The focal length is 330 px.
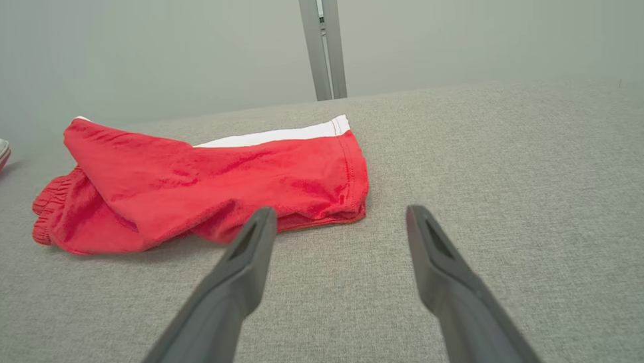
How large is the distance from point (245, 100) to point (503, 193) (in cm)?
68.3

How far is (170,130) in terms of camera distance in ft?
1.58

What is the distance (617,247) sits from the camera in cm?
21.3

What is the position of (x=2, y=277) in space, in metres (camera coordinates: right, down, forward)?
(-0.283, 0.085, 0.281)

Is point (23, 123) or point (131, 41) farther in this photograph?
point (23, 123)

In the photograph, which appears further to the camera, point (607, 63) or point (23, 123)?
point (23, 123)

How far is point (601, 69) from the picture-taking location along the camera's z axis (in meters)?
0.72

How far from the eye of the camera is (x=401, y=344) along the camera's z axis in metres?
0.19

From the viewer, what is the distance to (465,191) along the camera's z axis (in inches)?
10.76

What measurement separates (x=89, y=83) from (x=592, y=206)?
1002 mm

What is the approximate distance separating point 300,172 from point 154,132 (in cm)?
30.4

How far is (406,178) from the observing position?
297 mm

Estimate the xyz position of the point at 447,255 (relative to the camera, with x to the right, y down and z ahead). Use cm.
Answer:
(3.4, 2.0, 8.7)

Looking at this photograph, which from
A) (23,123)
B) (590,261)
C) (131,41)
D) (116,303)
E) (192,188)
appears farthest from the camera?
(23,123)

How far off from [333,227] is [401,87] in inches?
23.93

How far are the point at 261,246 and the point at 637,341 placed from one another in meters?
0.22

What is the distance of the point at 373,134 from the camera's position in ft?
1.21

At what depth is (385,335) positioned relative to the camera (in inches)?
7.66

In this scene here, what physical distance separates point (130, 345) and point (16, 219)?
24.9 cm

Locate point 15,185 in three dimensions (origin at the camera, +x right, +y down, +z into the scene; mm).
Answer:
(-393, 5, 413)

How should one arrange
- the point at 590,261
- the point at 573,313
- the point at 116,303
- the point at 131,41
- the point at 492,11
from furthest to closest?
the point at 131,41 → the point at 492,11 → the point at 116,303 → the point at 590,261 → the point at 573,313

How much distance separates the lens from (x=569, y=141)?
0.31 m

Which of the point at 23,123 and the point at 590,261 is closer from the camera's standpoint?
the point at 590,261
